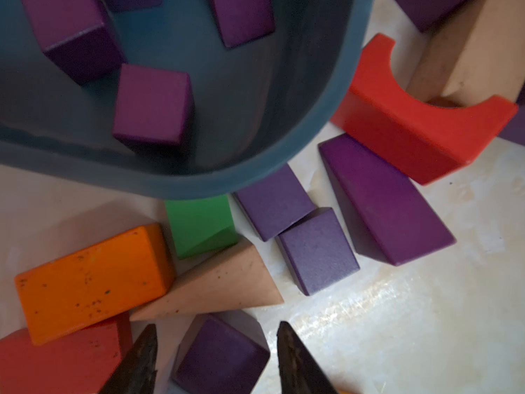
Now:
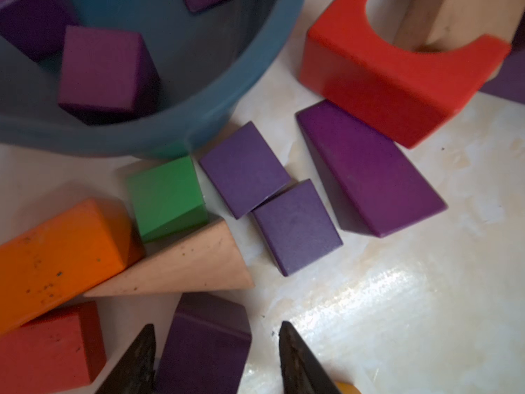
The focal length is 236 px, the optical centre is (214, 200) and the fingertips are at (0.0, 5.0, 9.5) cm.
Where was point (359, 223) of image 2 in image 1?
[375, 250]
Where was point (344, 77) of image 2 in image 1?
[366, 118]
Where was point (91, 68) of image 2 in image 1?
[144, 104]
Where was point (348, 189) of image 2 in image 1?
[366, 219]
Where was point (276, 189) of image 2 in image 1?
[301, 215]
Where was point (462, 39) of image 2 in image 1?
[474, 94]
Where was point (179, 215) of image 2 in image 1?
[210, 235]
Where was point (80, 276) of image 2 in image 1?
[127, 296]
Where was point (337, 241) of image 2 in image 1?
[355, 265]
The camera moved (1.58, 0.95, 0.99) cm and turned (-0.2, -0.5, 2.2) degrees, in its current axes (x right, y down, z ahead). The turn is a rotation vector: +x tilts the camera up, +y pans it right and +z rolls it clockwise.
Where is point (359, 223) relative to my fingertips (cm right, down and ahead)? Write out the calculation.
Match in image 1: (375, 250)
Lens distortion: small
Corrected for the turn = (375, 250) rotated by (0.2, 0.5, -2.2) degrees = (380, 243)
Parallax in x = 380 − 359 = 21 px
Pixels from centre = 380 − 214 = 166 px
Depth = (focal length × move right − pixels from centre × move ahead) / parallax = (236 × 1.58 − 166 × 0.99) / 21 = (372.88 − 164.34) / 21 = 208.54 / 21 = 9.9 cm
Right of the camera = (x − centre x) × depth / focal length = (359 − 214) × 9.9 / 236 = 6.1 cm
Down from the camera = (y − centre y) × depth / focal length = (223 − 200) × 9.9 / 236 = 1.0 cm
Offset = (right, down, depth) − fingertips = (6.1, 1.0, 9.9) − (0.0, 5.0, 9.5) = (6.1, -4.0, 0.4) cm
Between the fingers? no
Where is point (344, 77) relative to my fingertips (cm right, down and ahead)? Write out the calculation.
Match in image 1: (366, 118)
Lens distortion: small
Corrected for the turn = (366, 118) rotated by (0.2, 0.5, -2.2) degrees = (366, 111)
Parallax in y = 111 − 77 = 34 px
Pixels from centre = 111 − 200 = -89 px
Depth = (focal length × move down − pixels from centre × move ahead) / parallax = (236 × 0.95 − (-89) × 0.99) / 34 = (224.2 − (-88.11)) / 34 = 312.31 / 34 = 9.2 cm
Right of the camera ≈ 5.1 cm
Down from the camera ≈ -4.5 cm
Offset = (right, down, depth) − fingertips = (5.1, -4.5, 9.2) − (0.0, 5.0, 9.5) = (5.1, -9.5, -0.3) cm
Between the fingers? no
